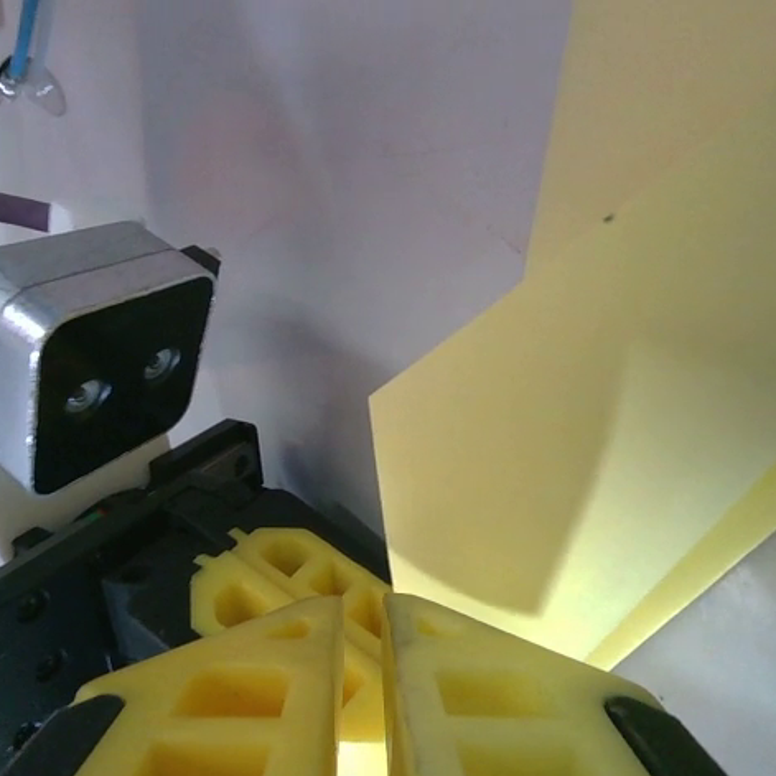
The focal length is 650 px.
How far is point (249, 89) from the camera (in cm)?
19.6
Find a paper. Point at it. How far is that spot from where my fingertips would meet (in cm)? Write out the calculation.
Where the fingertips would meet: pixel (363, 626), depth ≈ 9.4 cm
Paper: pixel (564, 448), depth ≈ 11.4 cm
Forward = object depth − fingertip depth = 11.4 − 9.4 = 2.0 cm
Right of the fingertips ≈ 3.6 cm
Down from the fingertips ≈ -2.4 cm
Distance = √(forward² + right² + down²) = √(2.0² + 3.6² + (-2.4)²) = 4.8 cm
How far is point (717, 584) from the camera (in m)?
0.096
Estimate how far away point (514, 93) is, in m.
0.113
